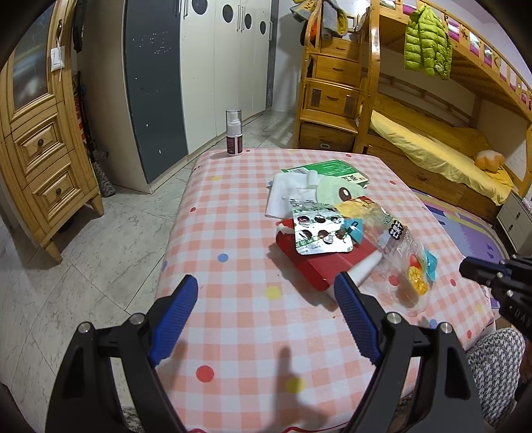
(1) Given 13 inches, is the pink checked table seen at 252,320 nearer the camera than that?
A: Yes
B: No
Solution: A: Yes
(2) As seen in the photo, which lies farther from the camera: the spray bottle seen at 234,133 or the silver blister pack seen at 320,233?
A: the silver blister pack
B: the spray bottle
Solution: B: the spray bottle
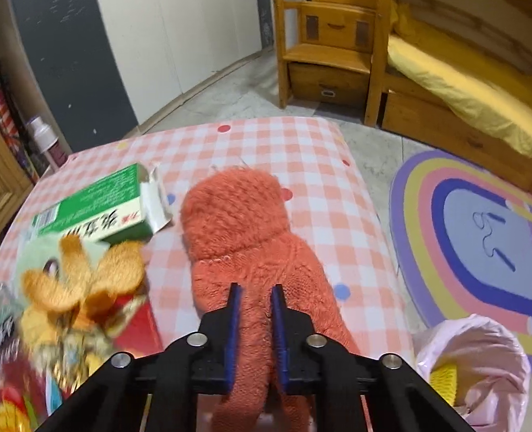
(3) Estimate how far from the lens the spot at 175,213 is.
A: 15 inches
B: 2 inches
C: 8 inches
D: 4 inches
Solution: C: 8 inches
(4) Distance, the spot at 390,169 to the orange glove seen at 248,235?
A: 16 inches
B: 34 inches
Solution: B: 34 inches
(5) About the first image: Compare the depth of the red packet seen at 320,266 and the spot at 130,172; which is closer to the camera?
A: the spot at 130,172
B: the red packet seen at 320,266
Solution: B: the red packet seen at 320,266
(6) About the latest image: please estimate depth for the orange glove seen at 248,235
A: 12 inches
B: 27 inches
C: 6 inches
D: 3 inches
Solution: C: 6 inches
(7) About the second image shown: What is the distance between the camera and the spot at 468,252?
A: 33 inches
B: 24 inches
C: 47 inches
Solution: B: 24 inches
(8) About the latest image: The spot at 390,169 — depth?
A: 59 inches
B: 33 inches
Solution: B: 33 inches
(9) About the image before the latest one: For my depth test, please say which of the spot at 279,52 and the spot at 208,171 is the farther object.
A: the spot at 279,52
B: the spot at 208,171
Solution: A: the spot at 279,52
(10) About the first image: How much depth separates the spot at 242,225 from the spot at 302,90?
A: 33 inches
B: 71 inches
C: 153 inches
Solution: A: 33 inches
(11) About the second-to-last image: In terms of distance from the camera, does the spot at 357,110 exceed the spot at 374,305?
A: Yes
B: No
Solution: A: Yes
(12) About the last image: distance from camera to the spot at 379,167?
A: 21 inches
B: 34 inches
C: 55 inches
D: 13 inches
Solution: B: 34 inches
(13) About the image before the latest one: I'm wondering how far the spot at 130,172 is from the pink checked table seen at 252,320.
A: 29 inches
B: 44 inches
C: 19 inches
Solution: B: 44 inches
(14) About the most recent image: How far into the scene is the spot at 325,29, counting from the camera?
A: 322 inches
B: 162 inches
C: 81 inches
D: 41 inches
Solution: D: 41 inches
